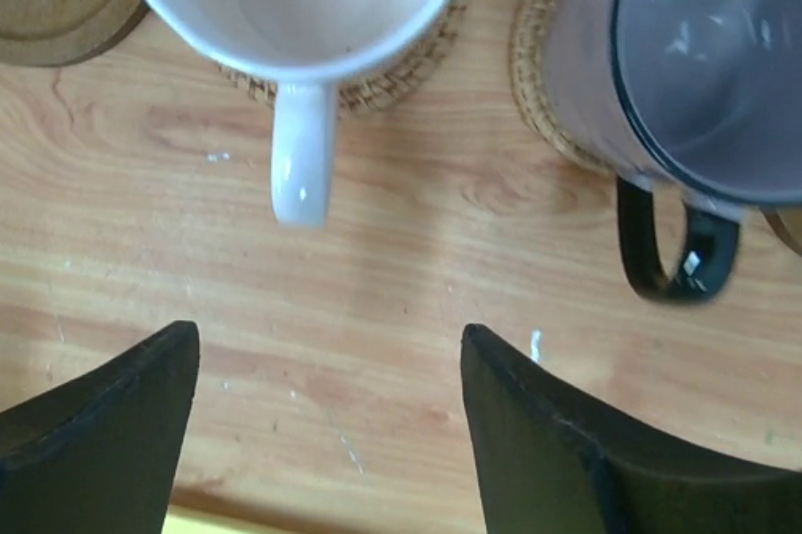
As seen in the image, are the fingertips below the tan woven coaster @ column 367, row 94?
Yes.
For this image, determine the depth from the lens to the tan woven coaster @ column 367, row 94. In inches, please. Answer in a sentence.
I'd say 9.3 inches.
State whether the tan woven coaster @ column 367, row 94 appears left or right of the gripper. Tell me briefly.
Hmm, right.
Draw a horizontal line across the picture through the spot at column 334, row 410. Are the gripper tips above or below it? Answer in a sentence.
The gripper tips appear above the spot at column 334, row 410 in the picture.
